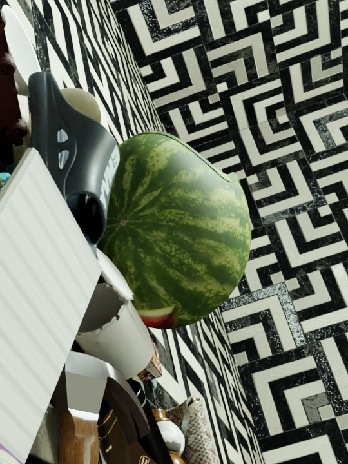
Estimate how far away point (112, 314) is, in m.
0.62
